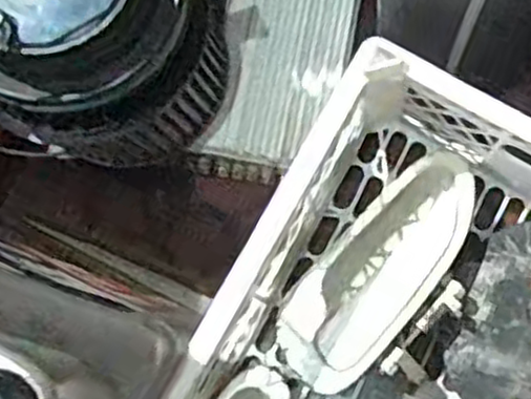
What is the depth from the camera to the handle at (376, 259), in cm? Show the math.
Edges: (471, 171), (292, 374)
Real size across the view ≈ 20.0 cm
Size in the image = sqrt((471 - 292)^2 + (374 - 171)^2) = 271 px
Focal length ≈ 760 px
Depth = focal length * real size / size in the image = 760 * 20.0 / 271 = 56.1 cm
